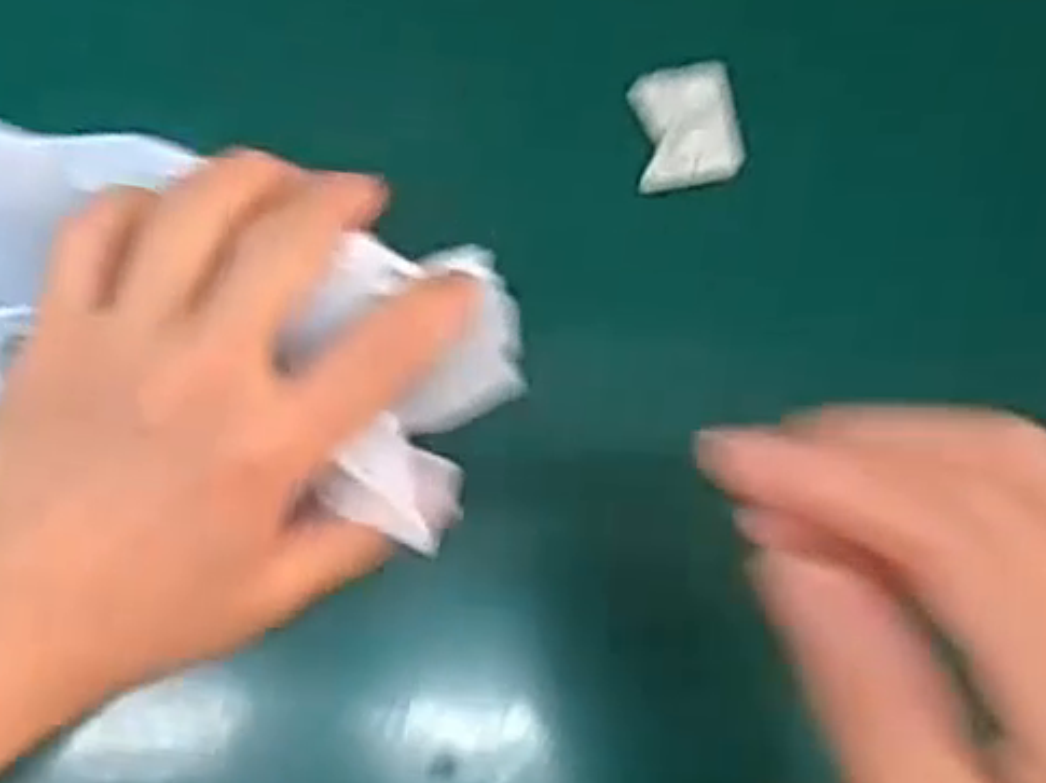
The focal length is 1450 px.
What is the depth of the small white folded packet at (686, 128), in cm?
40.4
